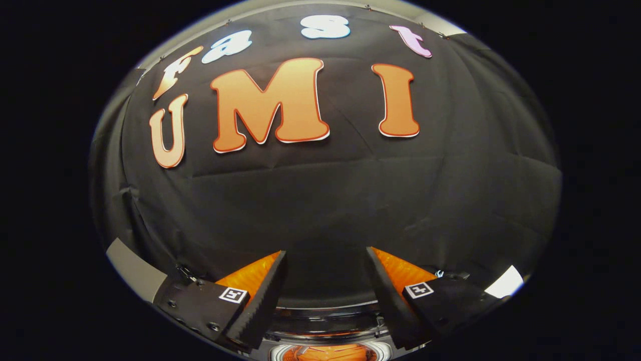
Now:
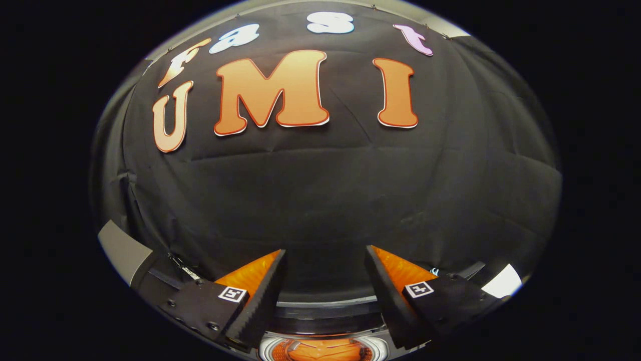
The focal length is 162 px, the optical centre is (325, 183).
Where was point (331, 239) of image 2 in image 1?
[336, 249]
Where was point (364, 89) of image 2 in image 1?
[364, 98]
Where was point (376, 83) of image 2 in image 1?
[376, 91]
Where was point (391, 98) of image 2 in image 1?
[392, 106]
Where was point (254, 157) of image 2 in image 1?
[255, 173]
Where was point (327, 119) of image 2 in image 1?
[328, 133]
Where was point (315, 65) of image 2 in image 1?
[312, 75]
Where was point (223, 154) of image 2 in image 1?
[224, 170]
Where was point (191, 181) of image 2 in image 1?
[194, 196]
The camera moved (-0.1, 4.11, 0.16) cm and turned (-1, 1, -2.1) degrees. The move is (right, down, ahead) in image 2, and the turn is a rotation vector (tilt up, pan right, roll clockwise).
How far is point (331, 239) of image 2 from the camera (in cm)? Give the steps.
Match in image 1: (336, 249)
Lens distortion: too large to triangulate
Depth by eye ≈ 59.8 cm
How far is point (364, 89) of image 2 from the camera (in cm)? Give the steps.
Match in image 1: (364, 98)
Lens distortion: too large to triangulate
Depth by eye ≈ 42.3 cm
